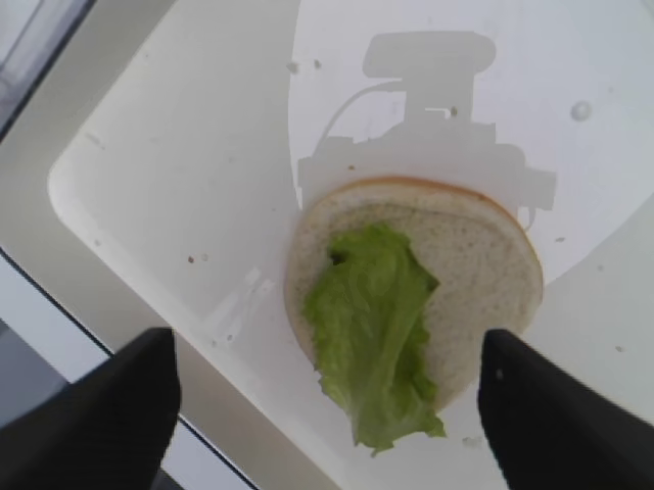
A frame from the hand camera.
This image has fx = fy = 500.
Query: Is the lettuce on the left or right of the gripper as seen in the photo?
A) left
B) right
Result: B)
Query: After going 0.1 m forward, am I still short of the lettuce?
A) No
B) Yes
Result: A)
